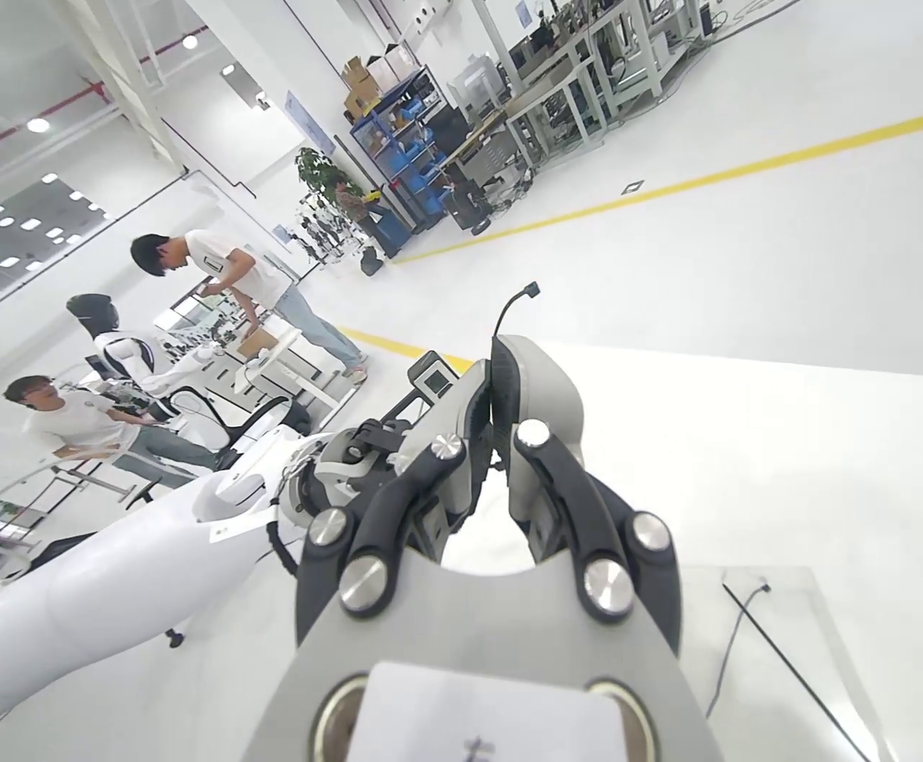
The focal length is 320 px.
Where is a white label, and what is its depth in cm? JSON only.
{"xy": [418, 713], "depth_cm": 4.4}
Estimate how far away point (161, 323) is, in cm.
416.3
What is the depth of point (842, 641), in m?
0.200
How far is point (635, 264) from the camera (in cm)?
172.1
